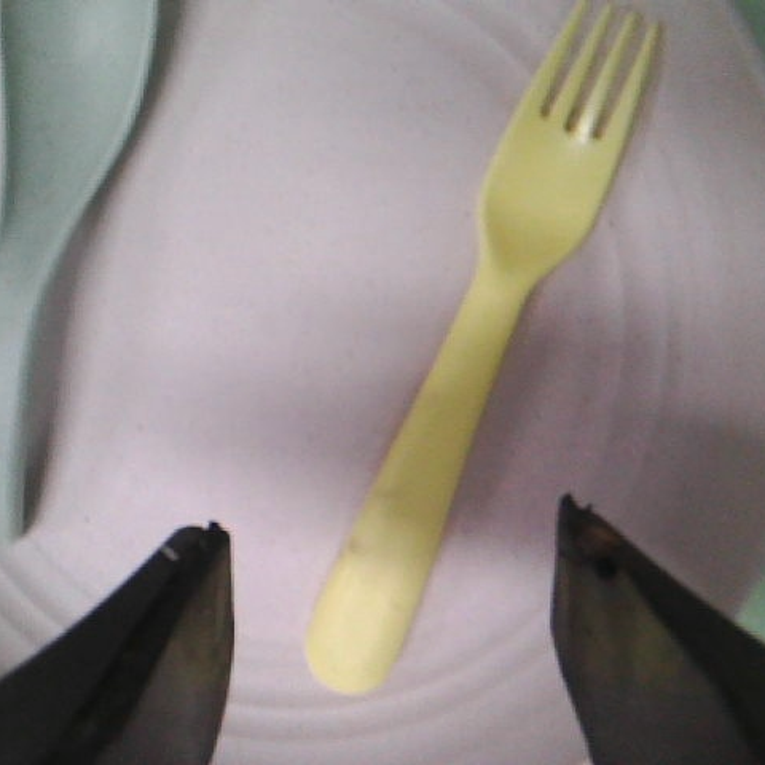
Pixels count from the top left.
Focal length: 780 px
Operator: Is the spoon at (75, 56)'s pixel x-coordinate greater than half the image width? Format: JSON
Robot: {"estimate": "no"}
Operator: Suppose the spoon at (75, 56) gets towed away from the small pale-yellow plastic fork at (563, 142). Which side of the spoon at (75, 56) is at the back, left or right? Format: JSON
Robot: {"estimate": "right"}
